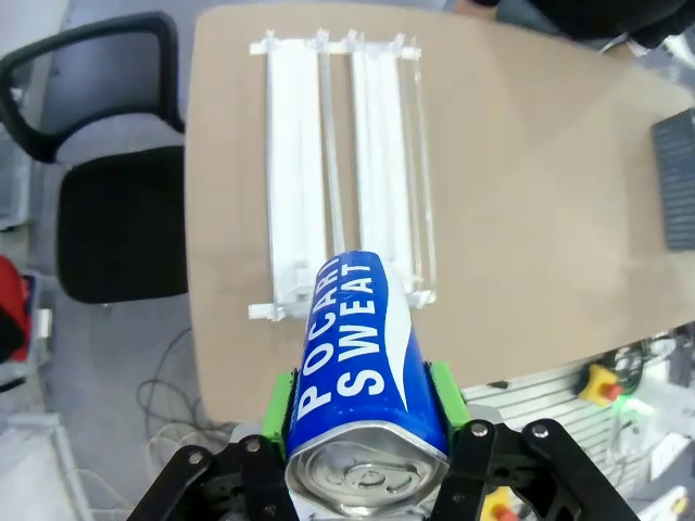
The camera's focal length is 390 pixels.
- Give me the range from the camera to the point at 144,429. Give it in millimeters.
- Roughly 1291 millimeters from the viewpoint.
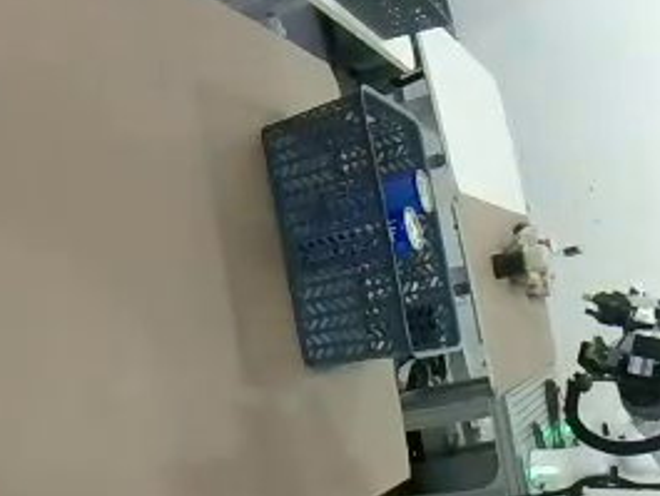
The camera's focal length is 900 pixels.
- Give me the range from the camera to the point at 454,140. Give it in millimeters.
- Roughly 2907 millimeters from the viewpoint.
